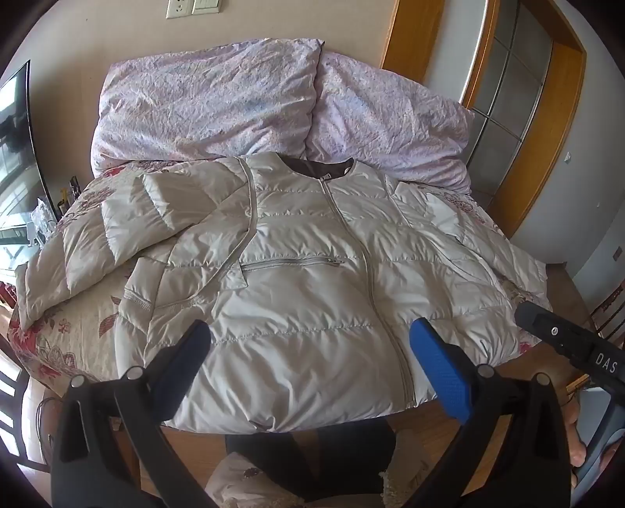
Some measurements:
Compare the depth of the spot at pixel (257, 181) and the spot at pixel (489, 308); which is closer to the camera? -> spot at pixel (489, 308)
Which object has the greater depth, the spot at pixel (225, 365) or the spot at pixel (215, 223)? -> spot at pixel (215, 223)
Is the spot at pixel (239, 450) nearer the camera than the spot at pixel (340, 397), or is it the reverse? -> spot at pixel (340, 397)
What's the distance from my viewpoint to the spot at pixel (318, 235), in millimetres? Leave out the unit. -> 313
